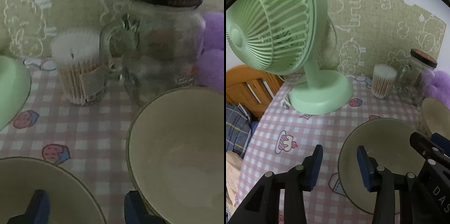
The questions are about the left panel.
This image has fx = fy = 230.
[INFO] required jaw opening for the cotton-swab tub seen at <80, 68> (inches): 2.0
